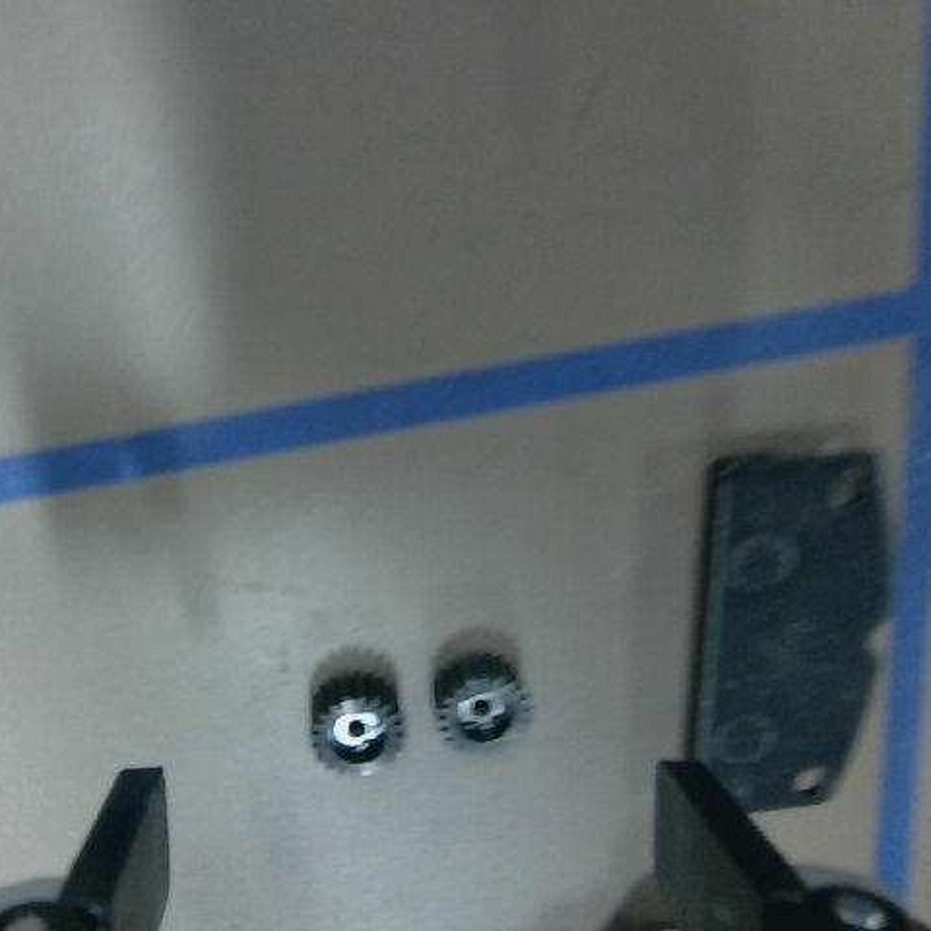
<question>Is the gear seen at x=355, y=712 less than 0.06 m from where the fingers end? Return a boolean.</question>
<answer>True</answer>
